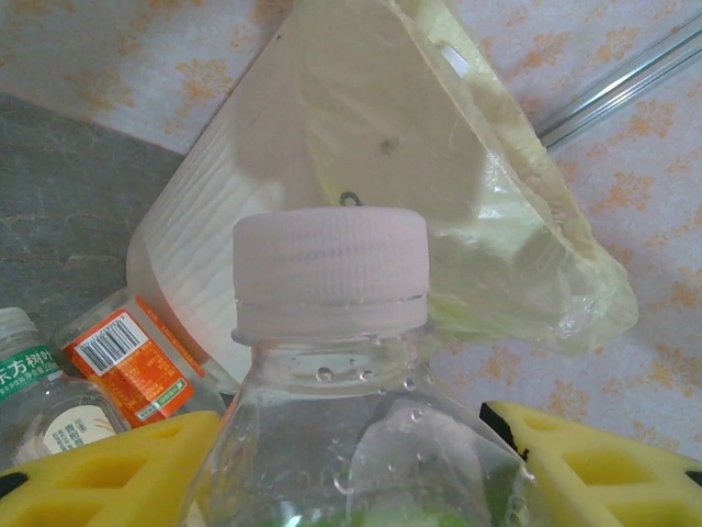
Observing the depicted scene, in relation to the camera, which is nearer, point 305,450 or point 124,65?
point 305,450

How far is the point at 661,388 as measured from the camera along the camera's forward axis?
1.637 ft

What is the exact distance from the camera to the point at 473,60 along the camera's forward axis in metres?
0.382

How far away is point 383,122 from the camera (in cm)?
18.6

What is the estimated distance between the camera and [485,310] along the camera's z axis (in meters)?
0.214

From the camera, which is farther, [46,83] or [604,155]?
[604,155]

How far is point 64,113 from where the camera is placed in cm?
39.5

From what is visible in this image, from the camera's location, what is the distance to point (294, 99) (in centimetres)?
21.6

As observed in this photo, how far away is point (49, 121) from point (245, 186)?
25.6 centimetres

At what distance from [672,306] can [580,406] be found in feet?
0.535

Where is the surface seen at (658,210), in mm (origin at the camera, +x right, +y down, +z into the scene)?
(388, -67, 530)

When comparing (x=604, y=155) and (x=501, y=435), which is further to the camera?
(x=604, y=155)

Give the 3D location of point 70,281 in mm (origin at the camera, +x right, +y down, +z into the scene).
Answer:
(-210, 13, 327)

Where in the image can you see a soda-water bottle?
[328,275]

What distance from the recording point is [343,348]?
0.068 m

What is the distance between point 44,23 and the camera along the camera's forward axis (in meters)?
0.333

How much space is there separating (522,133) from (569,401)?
0.364 metres

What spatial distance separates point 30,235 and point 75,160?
92 mm
